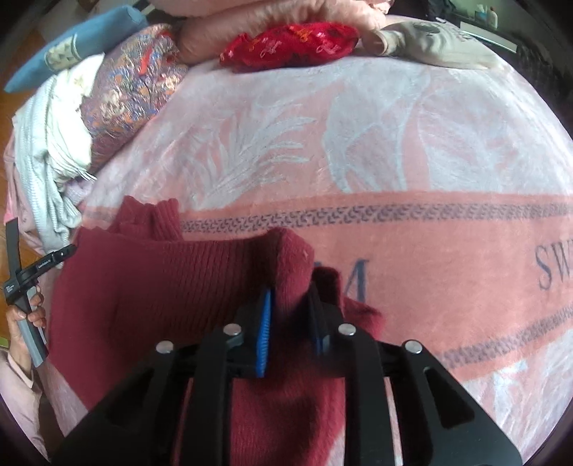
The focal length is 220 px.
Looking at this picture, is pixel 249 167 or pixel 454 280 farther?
pixel 249 167

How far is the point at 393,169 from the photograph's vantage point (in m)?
0.165

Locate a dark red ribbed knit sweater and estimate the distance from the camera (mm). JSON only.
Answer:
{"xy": [150, 283], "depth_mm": 163}

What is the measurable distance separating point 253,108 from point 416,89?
0.222m

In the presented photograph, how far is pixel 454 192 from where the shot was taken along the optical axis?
0.141 metres

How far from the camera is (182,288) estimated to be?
0.489 feet

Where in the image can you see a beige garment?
(436, 43)

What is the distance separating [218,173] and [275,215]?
9.7 centimetres

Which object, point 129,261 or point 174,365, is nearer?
point 174,365

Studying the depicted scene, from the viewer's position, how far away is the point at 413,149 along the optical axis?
0.167 m

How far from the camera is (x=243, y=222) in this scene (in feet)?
0.625

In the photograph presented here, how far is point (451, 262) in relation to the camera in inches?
4.88

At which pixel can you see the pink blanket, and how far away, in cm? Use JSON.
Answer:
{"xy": [358, 151], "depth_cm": 18.3}

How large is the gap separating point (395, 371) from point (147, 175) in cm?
36.6

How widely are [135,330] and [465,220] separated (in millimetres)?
289

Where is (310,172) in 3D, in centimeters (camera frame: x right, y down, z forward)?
(2.1, -5.6, 18.9)

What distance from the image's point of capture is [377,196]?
16.1 cm

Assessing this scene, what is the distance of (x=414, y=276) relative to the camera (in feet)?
0.426

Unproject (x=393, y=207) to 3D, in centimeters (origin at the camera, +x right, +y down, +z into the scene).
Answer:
(8.1, -2.2, 15.3)

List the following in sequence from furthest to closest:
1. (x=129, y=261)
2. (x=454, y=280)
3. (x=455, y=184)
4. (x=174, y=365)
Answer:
(x=129, y=261)
(x=455, y=184)
(x=454, y=280)
(x=174, y=365)
